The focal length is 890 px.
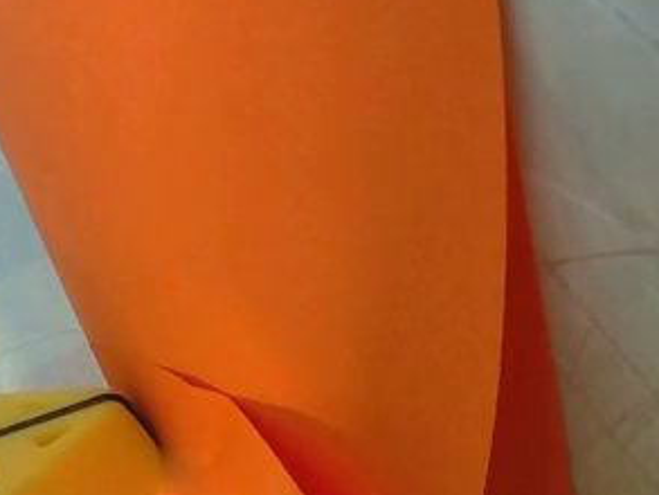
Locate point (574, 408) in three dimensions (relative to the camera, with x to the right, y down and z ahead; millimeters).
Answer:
(21, 14, 77)

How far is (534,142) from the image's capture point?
0.223ft

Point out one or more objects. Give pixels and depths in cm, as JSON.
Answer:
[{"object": "sheet", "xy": [223, 102], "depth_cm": 9.4}]

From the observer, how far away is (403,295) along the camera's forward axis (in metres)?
0.09

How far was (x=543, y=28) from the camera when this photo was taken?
63 millimetres

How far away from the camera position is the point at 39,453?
5.10 inches

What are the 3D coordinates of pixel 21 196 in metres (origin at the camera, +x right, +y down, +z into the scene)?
(-0.053, -0.009, 0.150)

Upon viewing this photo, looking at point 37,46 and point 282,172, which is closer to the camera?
point 282,172

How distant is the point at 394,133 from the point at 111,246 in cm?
6.5

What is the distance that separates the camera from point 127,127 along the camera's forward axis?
111 millimetres

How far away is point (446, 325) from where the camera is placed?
3.22 inches

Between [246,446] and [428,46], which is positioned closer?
[428,46]

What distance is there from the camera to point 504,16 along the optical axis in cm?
6.5

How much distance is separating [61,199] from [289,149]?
2.33 inches

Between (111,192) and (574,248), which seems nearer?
(574,248)

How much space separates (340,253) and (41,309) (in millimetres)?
97

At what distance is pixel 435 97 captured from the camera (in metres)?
0.07

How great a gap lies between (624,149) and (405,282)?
0.03 meters
